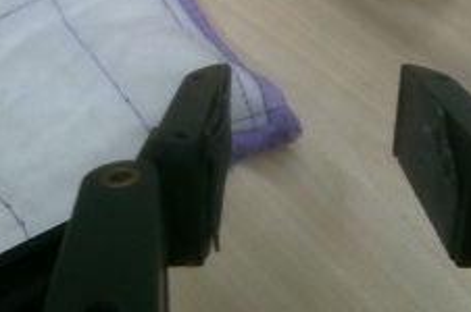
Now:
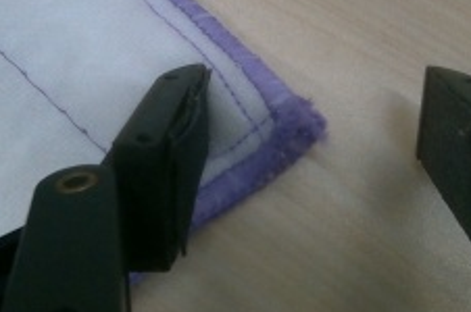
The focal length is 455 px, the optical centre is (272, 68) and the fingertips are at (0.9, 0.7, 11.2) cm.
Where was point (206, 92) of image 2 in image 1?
[229, 90]
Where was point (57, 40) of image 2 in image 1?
[125, 47]
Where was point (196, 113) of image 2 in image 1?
[226, 111]
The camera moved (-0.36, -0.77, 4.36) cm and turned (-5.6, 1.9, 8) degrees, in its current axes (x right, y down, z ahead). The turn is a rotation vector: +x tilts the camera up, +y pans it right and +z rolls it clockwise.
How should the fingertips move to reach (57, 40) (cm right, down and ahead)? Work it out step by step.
Match in image 1: (125, 47)
Lens distortion: small
Corrected for the turn = (125, 47) rotated by (5.6, -1.9, -8) degrees = (102, 24)
Shift in x = 102 − 57 = 45 px
Pixels from centre = 102 − 272 = -170 px
Depth = (focal length × move right − pixels from centre × move ahead) ÷ shift = (455 × (-0.36) − (-170) × 4.36) ÷ 45 = (-163.8 − (-741.2)) ÷ 45 = 577.4 ÷ 45 = 12.8 cm
Right of the camera = (x − centre x) × depth ÷ focal length = (57 − 272) × 12.8 ÷ 455 = -6.0 cm
Down from the camera = (y − centre y) × depth ÷ focal length = (40 − 68) × 12.8 ÷ 455 = -0.8 cm
Offset = (right, down, depth) − fingertips = (-6.0, -0.8, 12.8) − (0.9, 0.7, 11.2) = (-6.9, -1.5, 1.6) cm
Would closing now pinch that exact spot? no
